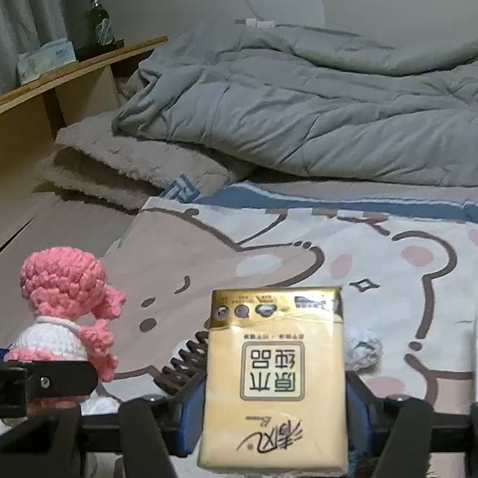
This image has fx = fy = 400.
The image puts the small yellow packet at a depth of 12 centimeters.
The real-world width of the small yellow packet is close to 4 centimeters.
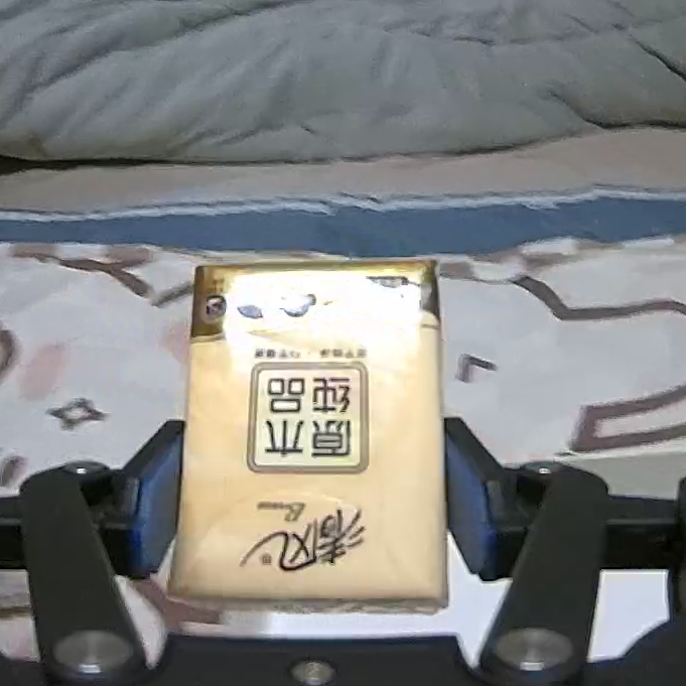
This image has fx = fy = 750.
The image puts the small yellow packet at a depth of 12 centimeters.
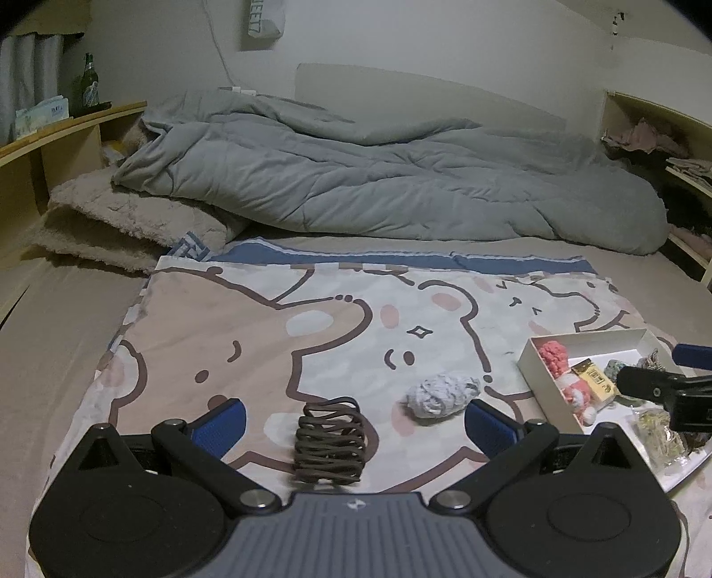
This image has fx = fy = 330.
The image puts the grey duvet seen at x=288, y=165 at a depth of 65 centimeters.
